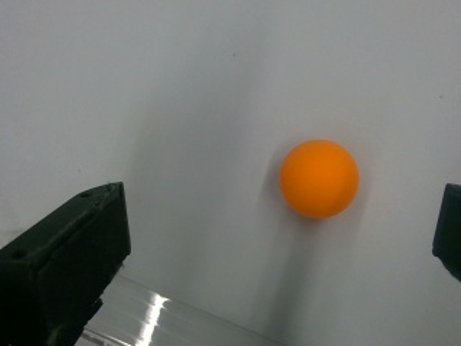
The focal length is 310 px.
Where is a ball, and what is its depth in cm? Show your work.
Pixel: (319, 178)
Edges: (283, 197), (355, 160)
Span in pixels = sqrt((355 - 283)^2 + (197 - 160)^2) = 81 px
True span: about 4.0 cm
Depth = focal length * true span / span in pixels = 310 * 4.0 / 81 = 15.3 cm
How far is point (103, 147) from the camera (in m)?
0.209
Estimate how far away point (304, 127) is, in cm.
18.9
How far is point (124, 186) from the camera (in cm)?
20.3
